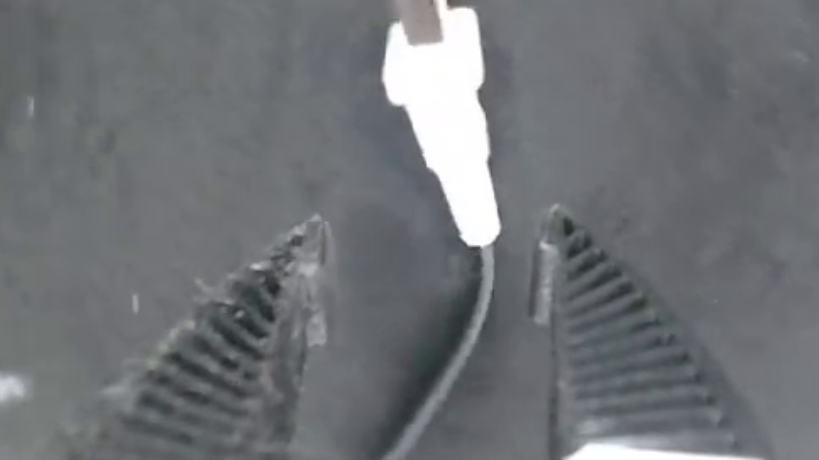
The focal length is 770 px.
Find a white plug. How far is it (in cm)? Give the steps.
Location: (434, 65)
Opposite edges: (387, 93), (482, 84)
Size in the image = sqrt((482 - 387)^2 + (93 - 84)^2) = 95 px
Real size ≈ 1.6 cm
Depth = focal length * real size / size in the image = 770 * 1.6 / 95 = 13.0 cm
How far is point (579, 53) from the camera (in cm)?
13.7
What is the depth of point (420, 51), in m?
0.12
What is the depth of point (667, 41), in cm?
14.0
